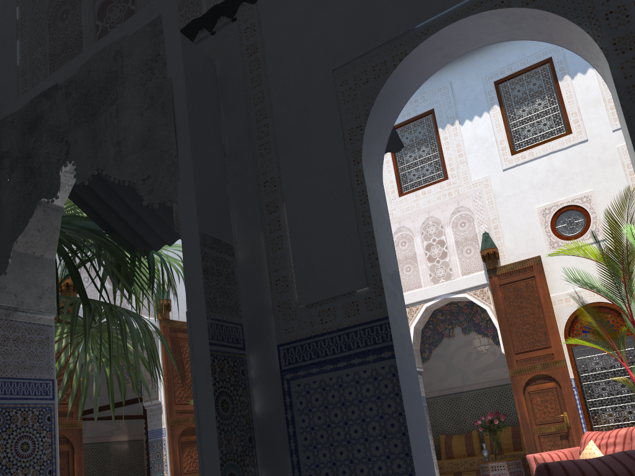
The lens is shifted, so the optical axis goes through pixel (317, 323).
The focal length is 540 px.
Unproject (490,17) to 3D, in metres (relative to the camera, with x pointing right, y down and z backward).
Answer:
(0.47, -0.83, -1.47)

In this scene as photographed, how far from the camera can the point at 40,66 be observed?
2834 mm

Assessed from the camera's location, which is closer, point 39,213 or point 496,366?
point 39,213

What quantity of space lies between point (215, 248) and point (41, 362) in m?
1.10

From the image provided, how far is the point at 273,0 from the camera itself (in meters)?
2.04

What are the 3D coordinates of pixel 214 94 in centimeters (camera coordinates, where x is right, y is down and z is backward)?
(-40, -89, -212)

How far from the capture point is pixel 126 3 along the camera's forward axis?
2520 millimetres

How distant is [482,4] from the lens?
1615 mm

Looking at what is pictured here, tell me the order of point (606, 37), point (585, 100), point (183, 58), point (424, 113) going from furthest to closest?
point (424, 113), point (585, 100), point (183, 58), point (606, 37)

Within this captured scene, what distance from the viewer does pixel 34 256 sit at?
96.6 inches

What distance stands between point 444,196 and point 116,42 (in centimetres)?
505

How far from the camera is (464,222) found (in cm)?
635

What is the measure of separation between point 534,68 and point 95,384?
5.75 m

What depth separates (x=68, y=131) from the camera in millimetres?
2131

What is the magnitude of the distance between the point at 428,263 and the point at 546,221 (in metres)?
1.36

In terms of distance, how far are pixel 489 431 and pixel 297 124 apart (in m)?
5.76

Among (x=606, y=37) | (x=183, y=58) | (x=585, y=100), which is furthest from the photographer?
(x=585, y=100)

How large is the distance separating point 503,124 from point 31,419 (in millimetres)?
5848

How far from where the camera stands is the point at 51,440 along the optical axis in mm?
2357

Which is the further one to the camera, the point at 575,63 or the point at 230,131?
the point at 575,63

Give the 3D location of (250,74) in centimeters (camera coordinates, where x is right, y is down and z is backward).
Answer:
(-25, -95, -206)

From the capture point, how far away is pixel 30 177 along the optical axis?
87.4 inches

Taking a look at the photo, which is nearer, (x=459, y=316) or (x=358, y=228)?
(x=358, y=228)
